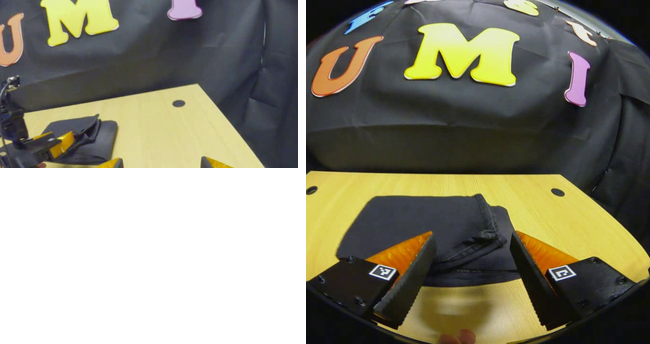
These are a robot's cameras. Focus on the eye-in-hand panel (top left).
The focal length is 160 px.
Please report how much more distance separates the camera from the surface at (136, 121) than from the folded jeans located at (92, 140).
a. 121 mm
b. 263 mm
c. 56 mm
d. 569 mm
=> a.
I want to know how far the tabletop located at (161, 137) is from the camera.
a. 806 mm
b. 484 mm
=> b.
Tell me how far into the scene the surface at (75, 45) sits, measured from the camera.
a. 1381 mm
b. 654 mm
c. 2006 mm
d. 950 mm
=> b.
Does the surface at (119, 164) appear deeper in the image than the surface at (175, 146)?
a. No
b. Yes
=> a.
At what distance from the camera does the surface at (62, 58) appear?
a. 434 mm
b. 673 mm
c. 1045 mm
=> b.
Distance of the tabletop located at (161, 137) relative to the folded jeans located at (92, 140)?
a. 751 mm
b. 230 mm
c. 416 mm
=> b.
